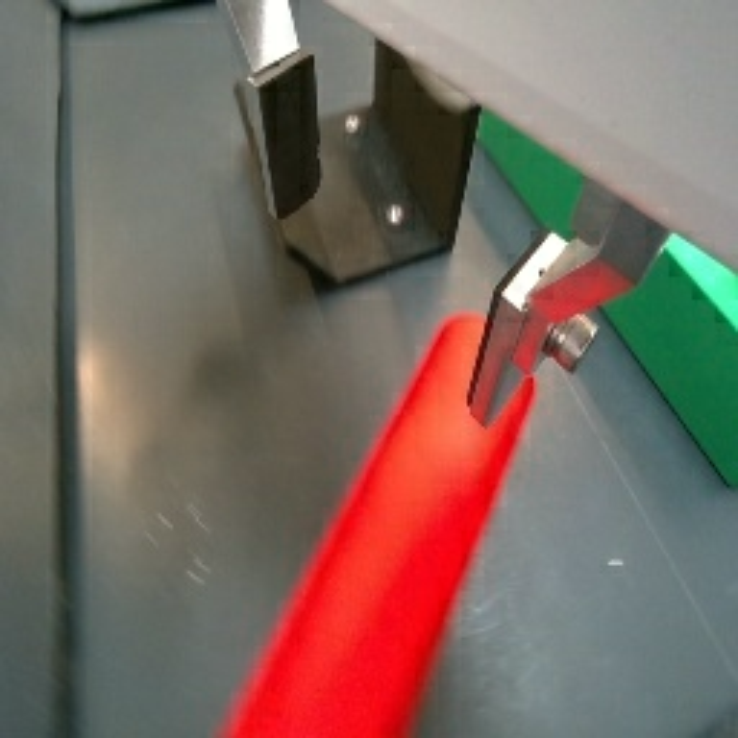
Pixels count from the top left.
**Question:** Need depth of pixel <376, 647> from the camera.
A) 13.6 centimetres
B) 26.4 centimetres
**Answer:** A

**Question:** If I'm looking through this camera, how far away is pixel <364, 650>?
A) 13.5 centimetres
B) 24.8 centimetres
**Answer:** A

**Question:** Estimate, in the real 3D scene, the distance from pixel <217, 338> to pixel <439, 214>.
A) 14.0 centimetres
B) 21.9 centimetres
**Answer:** A

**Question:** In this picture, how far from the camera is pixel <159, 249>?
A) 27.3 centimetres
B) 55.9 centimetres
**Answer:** A

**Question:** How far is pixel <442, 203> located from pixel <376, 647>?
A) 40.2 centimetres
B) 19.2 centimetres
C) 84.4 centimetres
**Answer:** B

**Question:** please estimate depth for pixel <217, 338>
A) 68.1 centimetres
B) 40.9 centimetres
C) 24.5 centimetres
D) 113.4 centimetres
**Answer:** C

